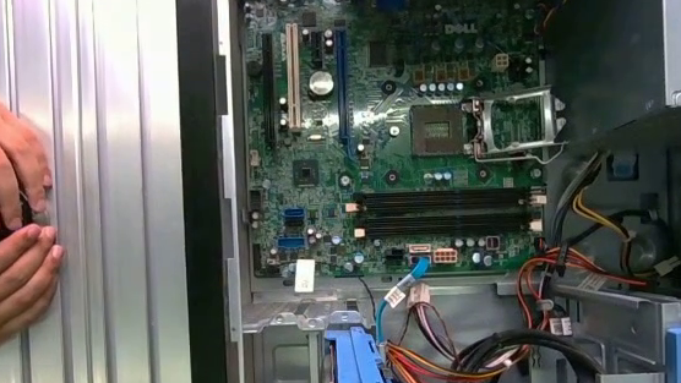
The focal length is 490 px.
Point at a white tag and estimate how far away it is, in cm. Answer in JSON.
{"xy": [306, 266], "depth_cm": 35.0}
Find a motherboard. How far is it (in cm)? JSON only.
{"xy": [398, 152], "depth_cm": 40.1}
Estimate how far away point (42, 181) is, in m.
0.418
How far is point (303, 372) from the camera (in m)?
0.422
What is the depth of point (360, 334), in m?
0.225
